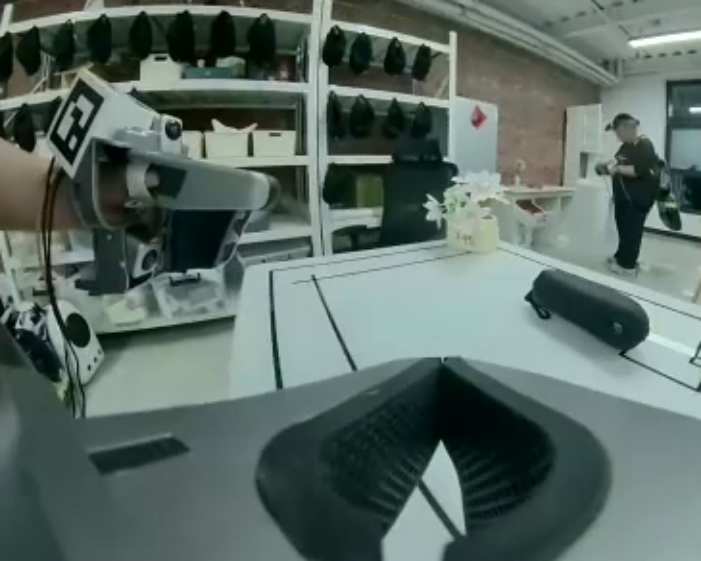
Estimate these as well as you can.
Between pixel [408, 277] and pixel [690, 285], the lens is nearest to pixel [408, 277].
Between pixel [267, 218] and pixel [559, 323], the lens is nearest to pixel [559, 323].
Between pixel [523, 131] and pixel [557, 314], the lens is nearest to pixel [557, 314].
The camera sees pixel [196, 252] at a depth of 25 cm.
